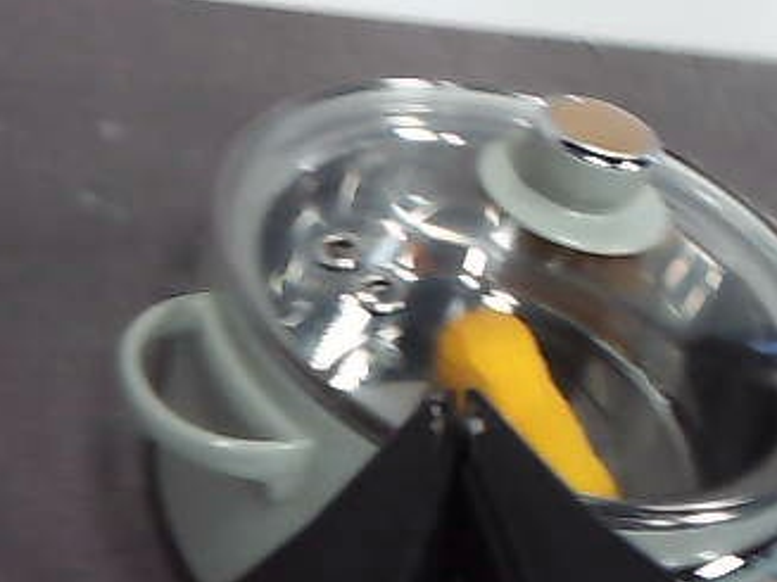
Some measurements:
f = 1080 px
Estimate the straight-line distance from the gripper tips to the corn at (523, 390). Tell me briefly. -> Close to 27.4 centimeters.
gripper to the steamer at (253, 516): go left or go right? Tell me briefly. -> Left!
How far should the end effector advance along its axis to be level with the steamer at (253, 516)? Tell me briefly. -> Still 16.5 centimeters.
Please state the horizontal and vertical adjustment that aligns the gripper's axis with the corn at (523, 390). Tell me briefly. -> It's 2.6 centimeters right and 13.3 centimeters down.
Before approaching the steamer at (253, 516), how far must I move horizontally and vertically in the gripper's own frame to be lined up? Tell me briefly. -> Move the gripper 6.2 centimeters left and 13.5 centimeters down.
